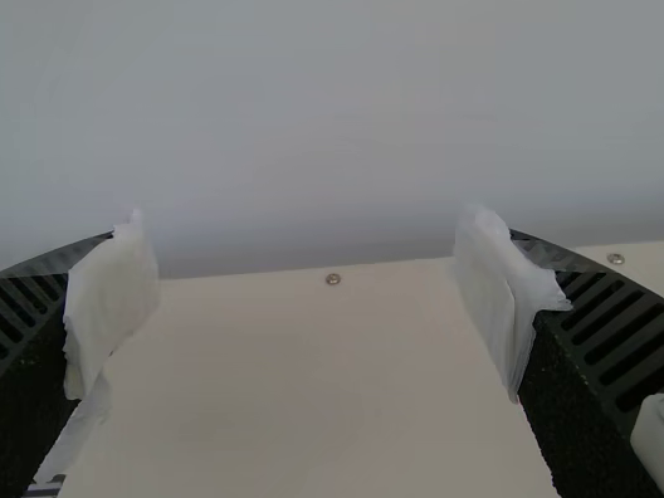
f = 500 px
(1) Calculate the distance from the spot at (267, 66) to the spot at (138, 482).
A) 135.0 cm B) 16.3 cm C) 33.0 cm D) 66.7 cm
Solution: C
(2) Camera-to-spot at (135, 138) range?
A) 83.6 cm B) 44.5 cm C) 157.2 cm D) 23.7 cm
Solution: B
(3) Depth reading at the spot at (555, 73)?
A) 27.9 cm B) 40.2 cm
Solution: B
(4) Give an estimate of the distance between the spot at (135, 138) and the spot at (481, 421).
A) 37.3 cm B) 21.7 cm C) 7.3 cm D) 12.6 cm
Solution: A
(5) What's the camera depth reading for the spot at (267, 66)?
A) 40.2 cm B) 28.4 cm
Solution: A
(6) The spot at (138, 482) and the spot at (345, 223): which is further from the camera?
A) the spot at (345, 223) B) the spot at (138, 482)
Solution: A
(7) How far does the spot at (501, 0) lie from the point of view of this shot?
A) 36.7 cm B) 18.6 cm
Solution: A
